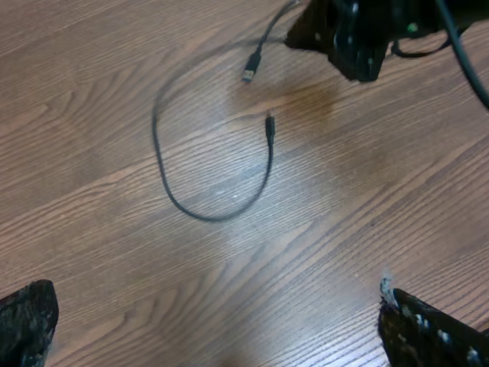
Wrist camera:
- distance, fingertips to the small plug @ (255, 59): 400mm
